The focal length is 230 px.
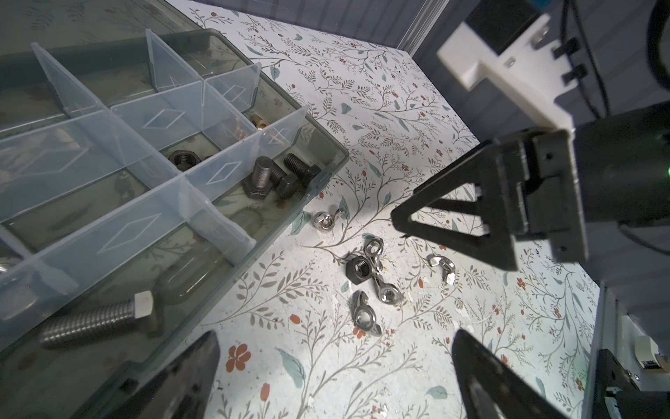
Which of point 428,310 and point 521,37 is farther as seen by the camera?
point 428,310

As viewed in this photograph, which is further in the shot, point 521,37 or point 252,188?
point 252,188

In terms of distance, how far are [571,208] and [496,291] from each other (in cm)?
26.9

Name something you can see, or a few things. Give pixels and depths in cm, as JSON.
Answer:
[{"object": "silver bolt", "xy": [97, 320], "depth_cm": 13.0}]

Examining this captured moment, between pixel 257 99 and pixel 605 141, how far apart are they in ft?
0.943

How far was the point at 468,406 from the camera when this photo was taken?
8.4 centimetres

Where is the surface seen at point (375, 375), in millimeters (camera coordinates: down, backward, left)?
(134, -202, -35)

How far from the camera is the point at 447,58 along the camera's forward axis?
0.143 meters

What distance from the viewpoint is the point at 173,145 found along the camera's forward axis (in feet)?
0.713

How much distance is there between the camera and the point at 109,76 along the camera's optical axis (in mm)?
201

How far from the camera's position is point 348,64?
1.529 ft

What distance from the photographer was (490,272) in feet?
1.136

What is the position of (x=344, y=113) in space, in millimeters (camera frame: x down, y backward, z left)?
(-143, -378, -16)

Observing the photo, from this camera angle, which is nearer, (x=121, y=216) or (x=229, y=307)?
(x=121, y=216)

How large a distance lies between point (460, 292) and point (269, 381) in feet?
0.802

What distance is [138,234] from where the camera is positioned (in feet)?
0.487

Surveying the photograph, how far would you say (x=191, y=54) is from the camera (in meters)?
0.252

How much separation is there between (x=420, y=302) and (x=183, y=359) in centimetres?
24.2
